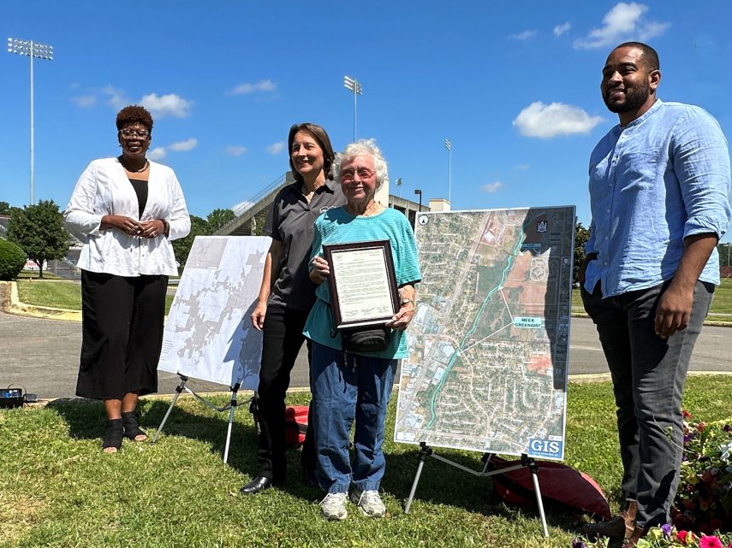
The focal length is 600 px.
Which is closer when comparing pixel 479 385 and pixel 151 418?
pixel 479 385

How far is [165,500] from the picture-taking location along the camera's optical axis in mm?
3417

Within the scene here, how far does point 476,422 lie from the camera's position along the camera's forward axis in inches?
132

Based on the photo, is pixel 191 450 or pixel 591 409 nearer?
pixel 191 450

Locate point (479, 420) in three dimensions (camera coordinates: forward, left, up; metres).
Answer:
(3.34, -0.64, -0.82)

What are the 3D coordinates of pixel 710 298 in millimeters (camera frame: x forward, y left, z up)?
(2627, -1526, -110)

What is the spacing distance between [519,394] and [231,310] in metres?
2.31

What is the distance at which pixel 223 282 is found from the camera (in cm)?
477

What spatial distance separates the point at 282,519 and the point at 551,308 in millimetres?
1840

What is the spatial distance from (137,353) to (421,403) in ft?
7.96

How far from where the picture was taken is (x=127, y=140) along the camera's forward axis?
4.49 m

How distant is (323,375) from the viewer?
341cm

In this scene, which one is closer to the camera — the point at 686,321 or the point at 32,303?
the point at 686,321

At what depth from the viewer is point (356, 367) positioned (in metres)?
3.43

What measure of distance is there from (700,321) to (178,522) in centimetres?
274

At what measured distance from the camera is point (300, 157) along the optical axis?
12.3 feet

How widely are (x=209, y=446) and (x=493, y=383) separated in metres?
2.32

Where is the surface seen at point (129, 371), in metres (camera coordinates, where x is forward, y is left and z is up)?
(4.68, 1.82, -0.75)

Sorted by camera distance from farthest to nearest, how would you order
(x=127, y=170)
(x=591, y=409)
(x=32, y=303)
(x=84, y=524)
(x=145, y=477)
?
(x=32, y=303) > (x=591, y=409) > (x=127, y=170) > (x=145, y=477) > (x=84, y=524)

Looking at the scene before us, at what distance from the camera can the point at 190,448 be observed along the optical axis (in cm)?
443

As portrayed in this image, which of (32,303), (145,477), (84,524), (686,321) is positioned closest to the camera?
(686,321)

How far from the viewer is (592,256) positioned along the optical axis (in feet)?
9.87

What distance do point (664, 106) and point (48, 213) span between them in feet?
138
